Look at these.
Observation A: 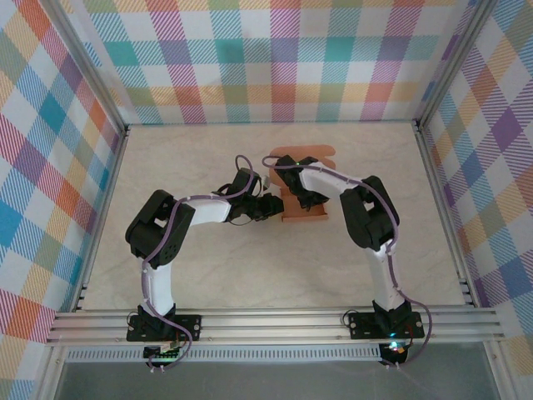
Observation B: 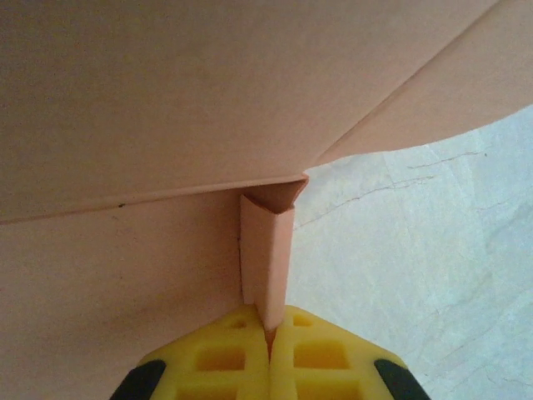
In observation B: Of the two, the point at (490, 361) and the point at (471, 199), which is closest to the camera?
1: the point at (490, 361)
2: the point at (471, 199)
2
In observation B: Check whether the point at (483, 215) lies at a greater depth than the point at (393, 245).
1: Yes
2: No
1
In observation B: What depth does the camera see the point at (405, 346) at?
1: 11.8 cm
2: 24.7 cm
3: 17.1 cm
3
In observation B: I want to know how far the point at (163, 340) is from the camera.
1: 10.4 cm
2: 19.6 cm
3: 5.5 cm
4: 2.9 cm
1
